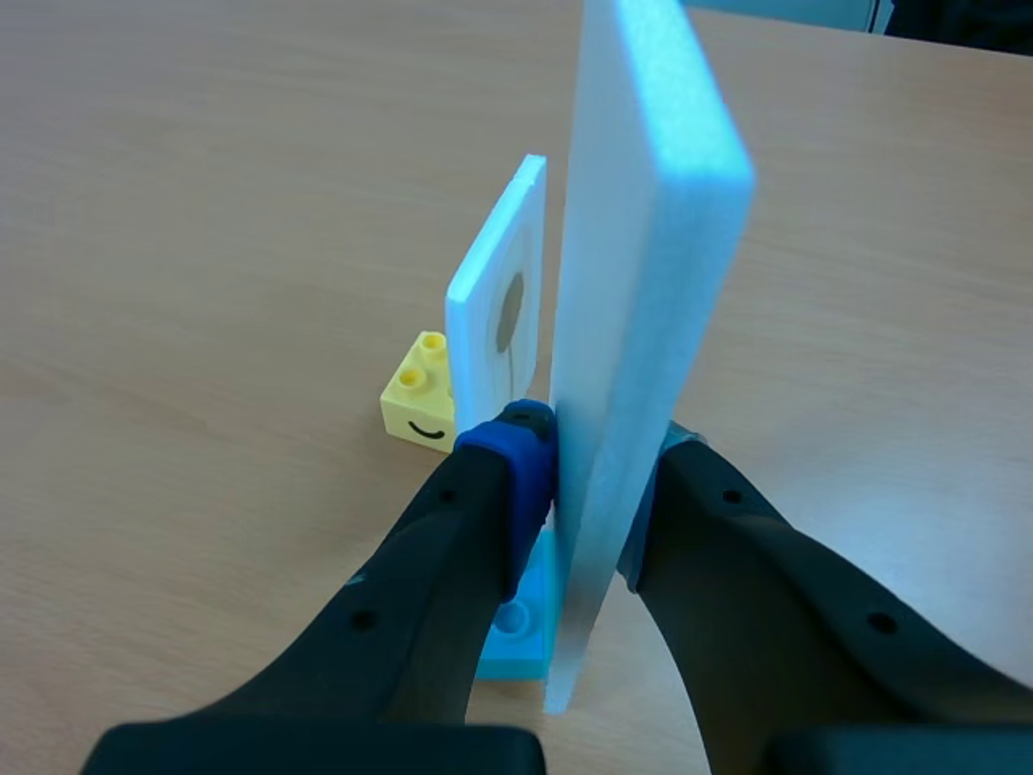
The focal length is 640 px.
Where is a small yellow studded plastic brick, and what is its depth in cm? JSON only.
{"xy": [417, 407], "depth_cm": 19.0}
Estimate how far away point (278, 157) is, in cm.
29.4
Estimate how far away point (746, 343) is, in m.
0.23
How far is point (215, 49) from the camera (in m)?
0.36
